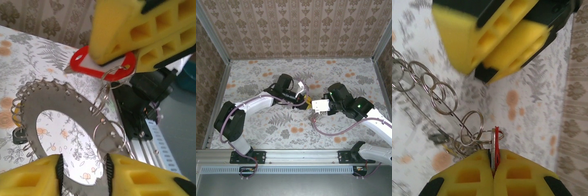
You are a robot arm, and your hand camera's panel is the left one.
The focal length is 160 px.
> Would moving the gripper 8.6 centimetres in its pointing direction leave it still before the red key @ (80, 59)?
no
